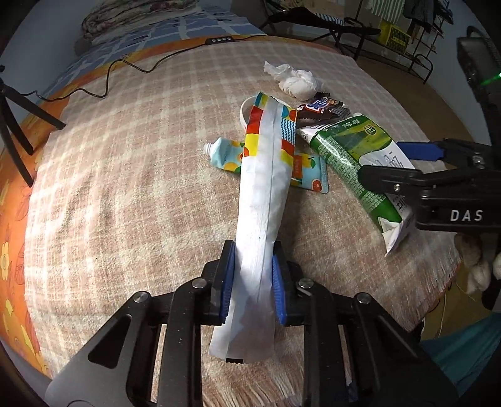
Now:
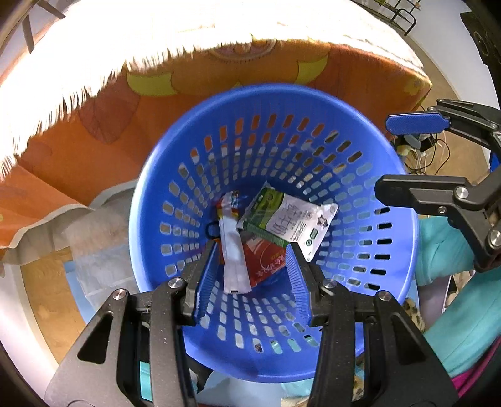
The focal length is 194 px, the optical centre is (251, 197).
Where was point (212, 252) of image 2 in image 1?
on the gripper
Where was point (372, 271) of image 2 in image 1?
out of view
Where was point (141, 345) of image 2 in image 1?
on the gripper
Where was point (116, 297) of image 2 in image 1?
on the gripper
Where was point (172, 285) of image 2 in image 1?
on the gripper
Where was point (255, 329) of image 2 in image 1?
out of view
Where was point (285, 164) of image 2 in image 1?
hidden
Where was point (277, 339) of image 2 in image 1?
out of view
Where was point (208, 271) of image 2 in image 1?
on the gripper
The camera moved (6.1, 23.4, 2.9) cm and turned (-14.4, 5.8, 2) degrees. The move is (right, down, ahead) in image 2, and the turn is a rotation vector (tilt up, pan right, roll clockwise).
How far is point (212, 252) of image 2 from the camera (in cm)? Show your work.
Same point in image 1: it moves with the camera, so can't triangulate
Depth by eye ~ 10.7 cm
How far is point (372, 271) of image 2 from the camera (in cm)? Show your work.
Same point in image 1: out of view, so can't triangulate
Depth by eye ~ 17.8 cm
